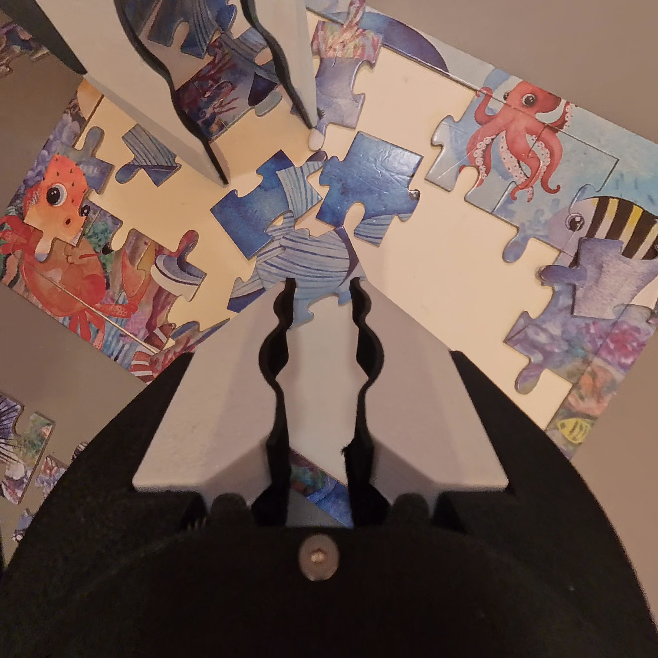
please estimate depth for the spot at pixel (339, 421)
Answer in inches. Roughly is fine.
7 in.

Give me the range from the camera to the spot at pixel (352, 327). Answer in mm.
166 mm.

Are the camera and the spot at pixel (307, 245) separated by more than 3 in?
Yep.

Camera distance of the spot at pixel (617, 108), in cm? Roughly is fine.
15 cm.

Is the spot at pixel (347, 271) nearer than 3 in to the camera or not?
Nope.

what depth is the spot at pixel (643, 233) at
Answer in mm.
153 mm.

